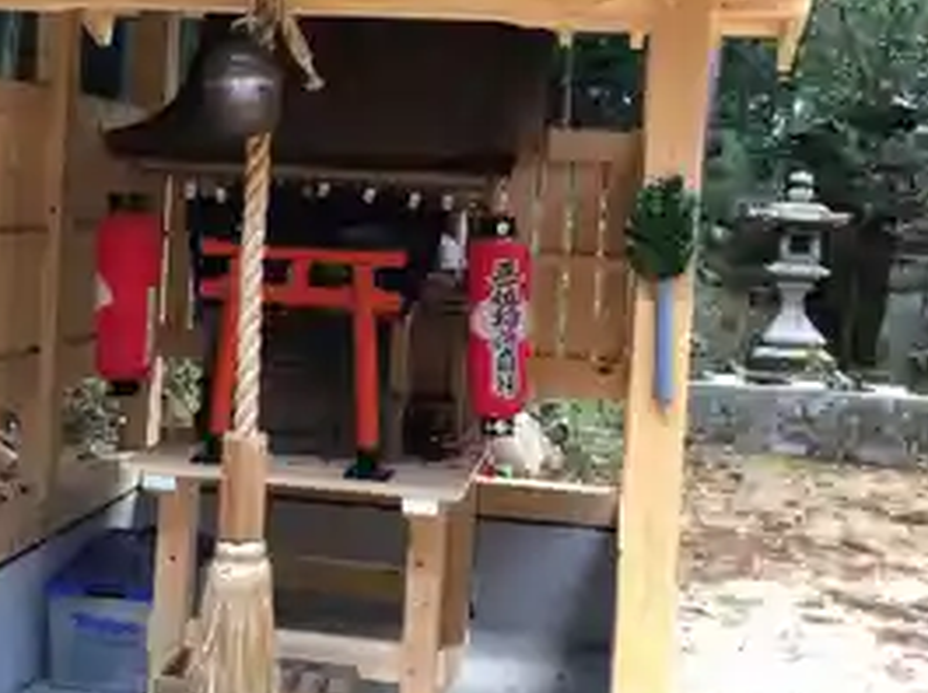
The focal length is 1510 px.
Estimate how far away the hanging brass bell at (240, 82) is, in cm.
322.0
